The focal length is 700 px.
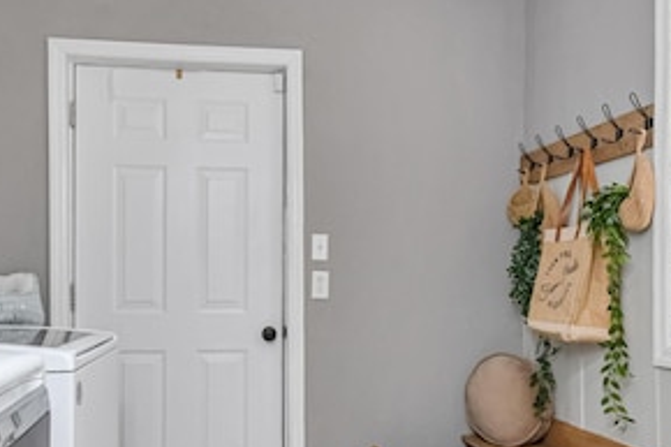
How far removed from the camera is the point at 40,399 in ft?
4.31

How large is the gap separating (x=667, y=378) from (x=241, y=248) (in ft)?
5.50

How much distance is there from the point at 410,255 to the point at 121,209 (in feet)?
4.09

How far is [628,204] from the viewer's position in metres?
2.31

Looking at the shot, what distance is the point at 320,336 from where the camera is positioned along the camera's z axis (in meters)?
2.94

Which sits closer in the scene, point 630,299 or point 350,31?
point 630,299

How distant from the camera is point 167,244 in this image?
2.91 m

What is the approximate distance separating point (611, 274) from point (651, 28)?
79 cm

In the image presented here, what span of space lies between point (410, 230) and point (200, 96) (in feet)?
3.51

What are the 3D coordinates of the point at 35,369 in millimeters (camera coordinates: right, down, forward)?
(-582, 284, 1302)

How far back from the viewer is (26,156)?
2.76 meters

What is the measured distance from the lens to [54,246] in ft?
8.99

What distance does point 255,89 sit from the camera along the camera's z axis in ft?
9.99

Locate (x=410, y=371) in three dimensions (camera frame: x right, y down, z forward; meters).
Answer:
(0.32, 0.65, 3.01)

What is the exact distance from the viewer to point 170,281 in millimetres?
2898

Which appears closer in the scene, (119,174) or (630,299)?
(630,299)

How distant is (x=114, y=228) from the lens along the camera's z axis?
287cm

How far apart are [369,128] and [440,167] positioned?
0.36 metres

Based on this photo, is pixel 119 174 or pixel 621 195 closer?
pixel 621 195

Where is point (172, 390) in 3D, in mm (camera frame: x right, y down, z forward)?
(-694, 709, 2867)

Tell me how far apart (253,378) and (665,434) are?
1585 millimetres
